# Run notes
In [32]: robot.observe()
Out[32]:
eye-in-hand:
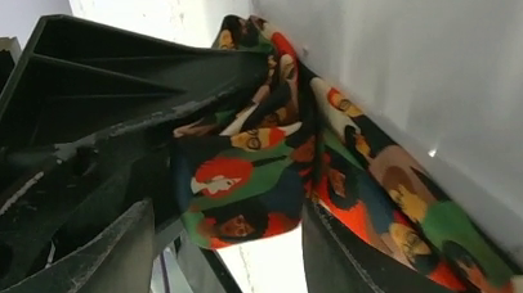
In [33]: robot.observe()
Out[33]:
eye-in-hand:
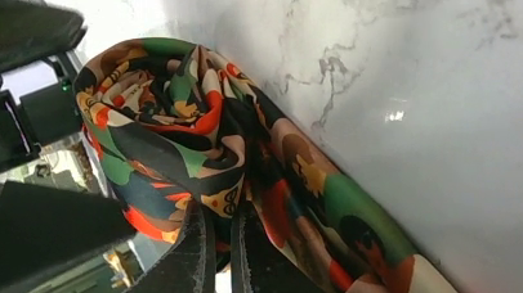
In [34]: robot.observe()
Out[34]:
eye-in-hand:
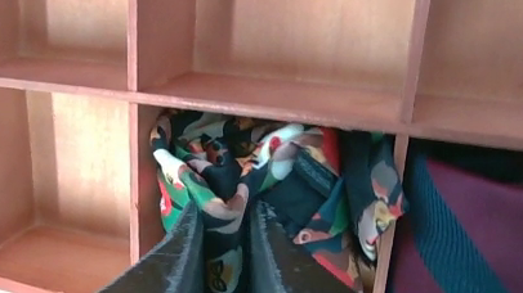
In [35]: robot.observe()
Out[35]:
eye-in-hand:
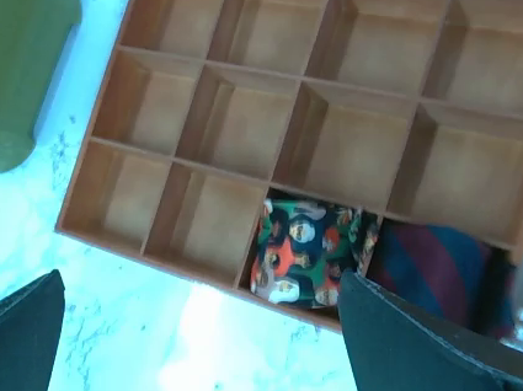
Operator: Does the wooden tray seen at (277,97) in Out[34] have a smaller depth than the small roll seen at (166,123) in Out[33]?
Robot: no
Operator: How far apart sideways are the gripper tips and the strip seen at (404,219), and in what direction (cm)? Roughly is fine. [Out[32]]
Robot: right 5 centimetres
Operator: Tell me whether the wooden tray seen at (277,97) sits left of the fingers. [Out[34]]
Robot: no
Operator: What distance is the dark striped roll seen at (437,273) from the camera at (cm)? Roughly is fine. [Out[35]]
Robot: 29 centimetres
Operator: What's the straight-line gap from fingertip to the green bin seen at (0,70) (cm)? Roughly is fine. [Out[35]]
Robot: 35 centimetres
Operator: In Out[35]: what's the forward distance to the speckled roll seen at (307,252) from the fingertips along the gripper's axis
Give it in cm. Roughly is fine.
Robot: 11 centimetres
